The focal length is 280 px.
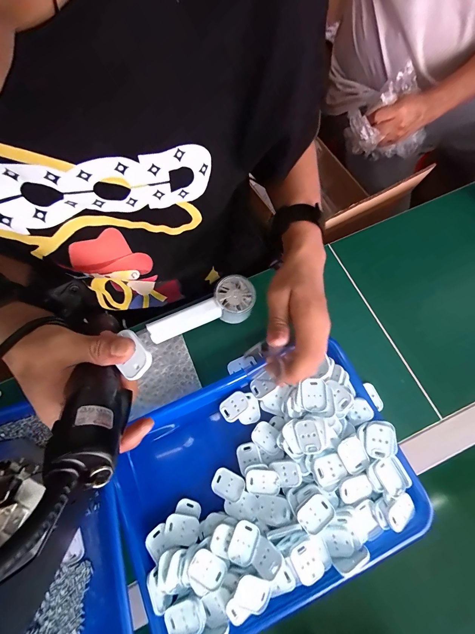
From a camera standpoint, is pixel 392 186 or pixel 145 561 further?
pixel 392 186

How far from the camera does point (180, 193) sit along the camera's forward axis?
28.2 cm

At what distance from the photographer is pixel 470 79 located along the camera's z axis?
0.563 m

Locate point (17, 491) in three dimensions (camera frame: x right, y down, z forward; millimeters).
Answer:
(-223, 177, 285)

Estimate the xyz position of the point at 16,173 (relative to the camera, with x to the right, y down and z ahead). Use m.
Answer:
(-0.171, -0.111, 0.217)

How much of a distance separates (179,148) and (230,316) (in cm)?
21.4

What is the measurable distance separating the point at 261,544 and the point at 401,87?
2.779ft

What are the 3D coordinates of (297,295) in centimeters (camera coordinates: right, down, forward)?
(6.2, -2.2, 28.7)

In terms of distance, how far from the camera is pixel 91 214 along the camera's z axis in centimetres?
27.3

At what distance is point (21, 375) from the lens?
22.6 cm

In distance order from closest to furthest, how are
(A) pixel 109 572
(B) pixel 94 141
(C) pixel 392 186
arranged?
(B) pixel 94 141 → (A) pixel 109 572 → (C) pixel 392 186

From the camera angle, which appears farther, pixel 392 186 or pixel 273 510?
pixel 392 186

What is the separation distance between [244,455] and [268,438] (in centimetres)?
3.7

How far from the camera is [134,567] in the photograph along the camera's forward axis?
12.06 inches

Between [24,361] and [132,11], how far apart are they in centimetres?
25.2

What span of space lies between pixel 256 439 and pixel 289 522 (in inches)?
3.74

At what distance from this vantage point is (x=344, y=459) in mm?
336

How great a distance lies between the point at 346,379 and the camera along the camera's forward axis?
1.194 feet

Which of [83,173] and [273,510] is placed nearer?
[83,173]

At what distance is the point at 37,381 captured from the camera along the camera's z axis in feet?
0.714

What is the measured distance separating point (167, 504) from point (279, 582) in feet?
0.488

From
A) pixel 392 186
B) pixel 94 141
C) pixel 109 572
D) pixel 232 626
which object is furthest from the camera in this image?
pixel 392 186

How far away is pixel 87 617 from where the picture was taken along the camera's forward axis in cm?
31.4
